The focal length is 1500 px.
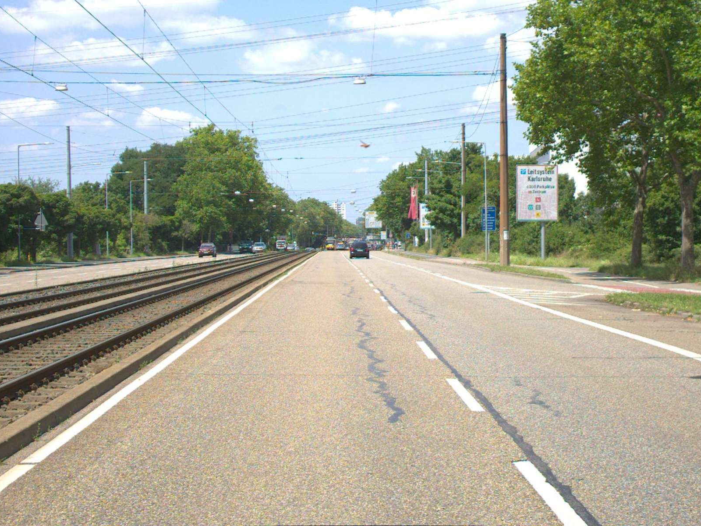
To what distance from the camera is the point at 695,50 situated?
49.2m

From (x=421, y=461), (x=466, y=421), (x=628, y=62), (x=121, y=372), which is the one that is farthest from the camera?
(x=628, y=62)

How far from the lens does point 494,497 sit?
8.99 metres

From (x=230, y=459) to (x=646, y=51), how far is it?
3966 cm

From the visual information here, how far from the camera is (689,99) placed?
160 ft

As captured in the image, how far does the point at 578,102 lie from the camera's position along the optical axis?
56.9 m

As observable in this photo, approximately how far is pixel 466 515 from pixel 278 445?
9.37ft

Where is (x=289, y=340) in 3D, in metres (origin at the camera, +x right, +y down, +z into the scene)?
(-0.90, 1.15, 22.25)

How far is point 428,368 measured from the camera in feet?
58.4

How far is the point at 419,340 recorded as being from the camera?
22.6 metres

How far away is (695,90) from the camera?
49.4 meters

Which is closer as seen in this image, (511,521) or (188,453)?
(511,521)

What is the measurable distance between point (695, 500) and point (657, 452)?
2.01 m

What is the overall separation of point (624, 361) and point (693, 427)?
261 inches

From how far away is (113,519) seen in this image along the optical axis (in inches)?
322

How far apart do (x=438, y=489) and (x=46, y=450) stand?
304 centimetres

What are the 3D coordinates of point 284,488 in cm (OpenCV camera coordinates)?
(-41, 138, 929)

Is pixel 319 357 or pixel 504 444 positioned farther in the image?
pixel 319 357

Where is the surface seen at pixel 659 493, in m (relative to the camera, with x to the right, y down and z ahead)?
(1.91, 1.41, 9.27)

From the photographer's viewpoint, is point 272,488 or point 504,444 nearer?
point 272,488

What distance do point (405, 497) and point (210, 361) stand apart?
31.8 feet

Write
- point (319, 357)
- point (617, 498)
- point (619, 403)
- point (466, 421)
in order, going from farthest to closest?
point (319, 357) > point (619, 403) > point (466, 421) > point (617, 498)

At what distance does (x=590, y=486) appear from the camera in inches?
371
